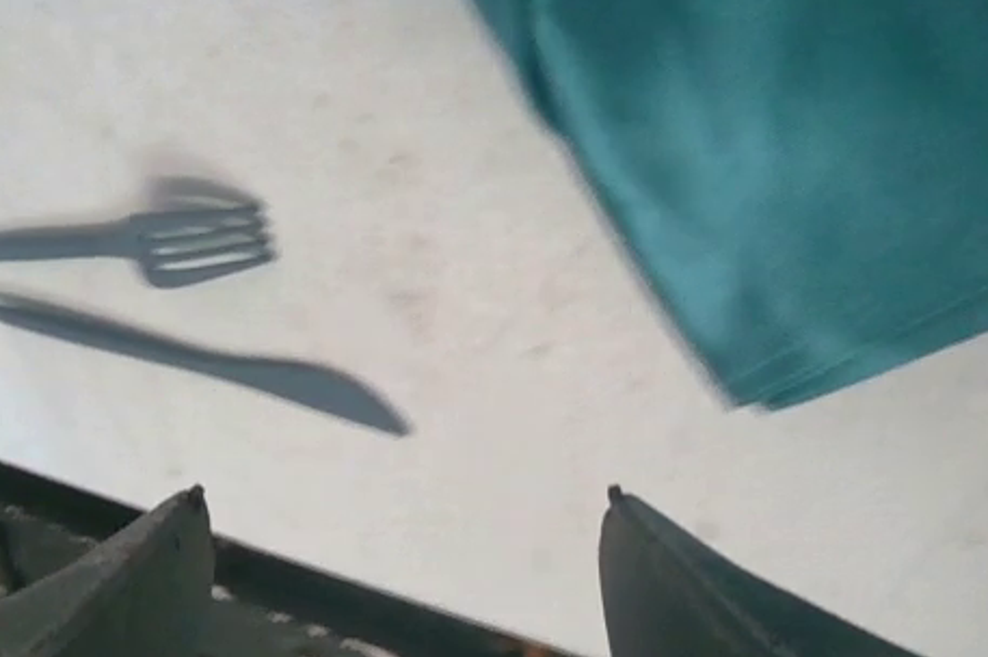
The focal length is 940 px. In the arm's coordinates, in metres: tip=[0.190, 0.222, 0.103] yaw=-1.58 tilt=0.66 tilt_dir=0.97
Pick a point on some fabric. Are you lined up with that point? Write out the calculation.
Fabric: at (848, 83)
Spot straight below the gripper: (627, 304)
Error right in the image ≈ 0.040 m
Error up in the image ≈ 0.058 m
Image right, in the arm's axes = (cos(yaw), sin(yaw)) = (cos(-1.58), sin(-1.58)) = (-0.009, -1.000)
Image up, in the arm's axes = (-sin(yaw), cos(yaw)) = (1.000, -0.009)
Move = error right * image right + error up * image up = 0.040 * (-0.009, -1.000) + 0.058 * (1.000, -0.009) = (0.058, -0.041) m
New position = tip + move = (0.190, 0.222) + (0.058, -0.041) = (0.248, 0.181) m
Distance to move = sqrt(0.058^2 + (-0.041)^2) = 0.071 m
Lined up (within 0.02 m)? 0.071 >= 0.02, so no
